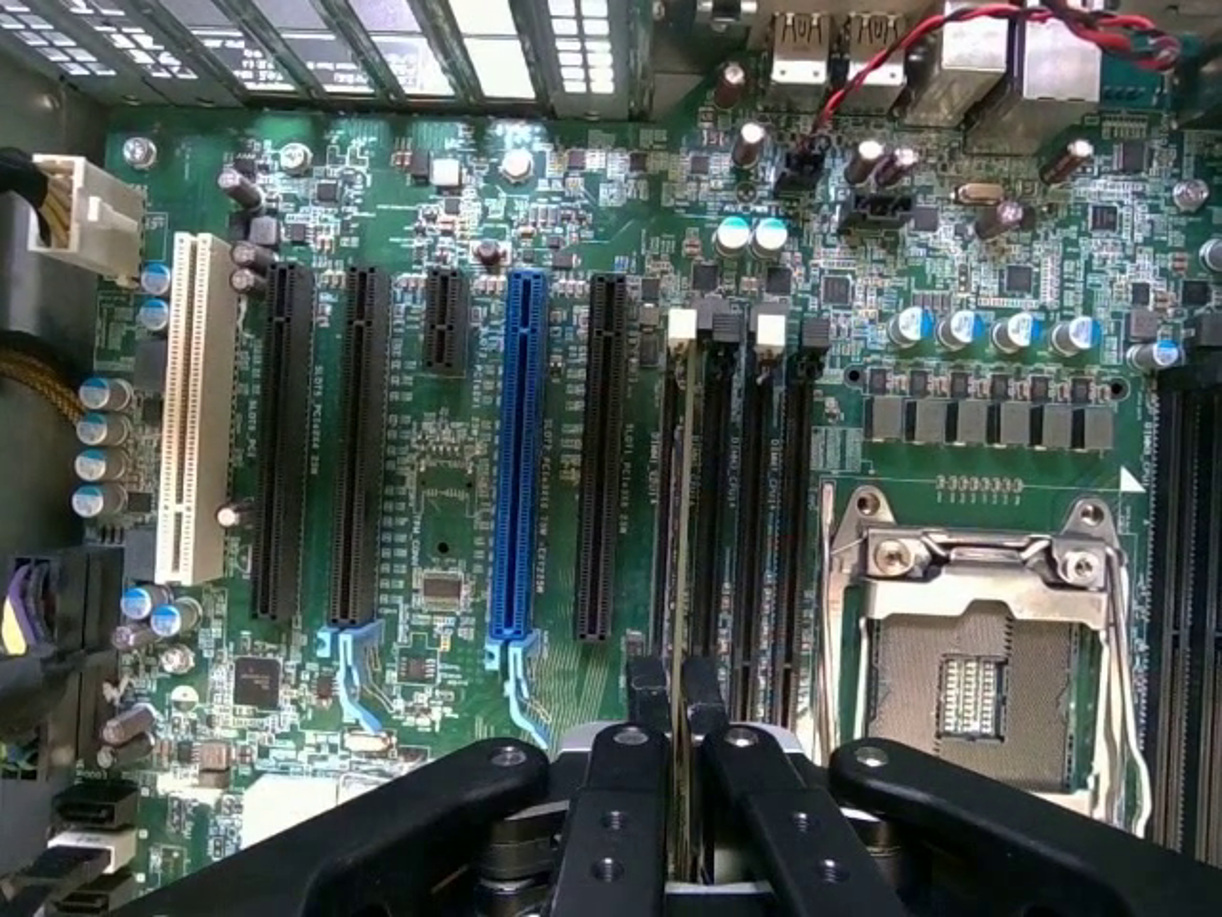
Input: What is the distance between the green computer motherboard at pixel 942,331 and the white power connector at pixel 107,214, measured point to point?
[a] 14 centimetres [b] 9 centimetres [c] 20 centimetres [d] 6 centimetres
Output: c
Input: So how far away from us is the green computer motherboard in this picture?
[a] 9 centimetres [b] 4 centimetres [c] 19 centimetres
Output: c
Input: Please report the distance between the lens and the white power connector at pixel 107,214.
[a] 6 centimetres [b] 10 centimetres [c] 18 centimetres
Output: c
